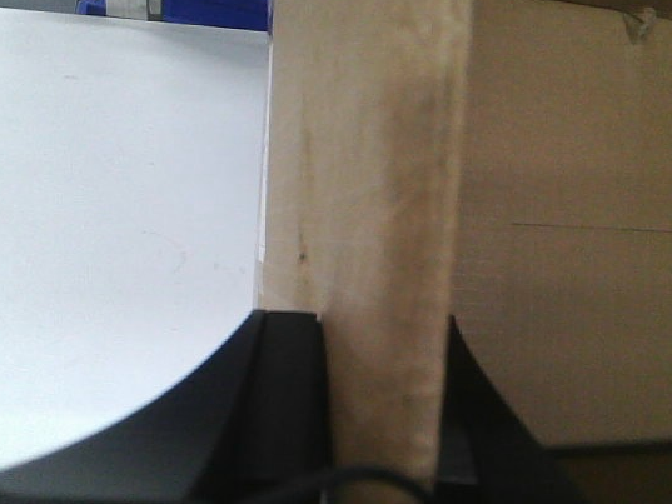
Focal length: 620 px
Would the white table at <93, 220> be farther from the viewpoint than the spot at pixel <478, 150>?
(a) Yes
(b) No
(a)
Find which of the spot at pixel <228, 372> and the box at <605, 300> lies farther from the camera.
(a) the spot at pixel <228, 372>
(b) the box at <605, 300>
(b)
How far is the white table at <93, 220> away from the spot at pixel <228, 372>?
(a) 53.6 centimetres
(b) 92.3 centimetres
(a)
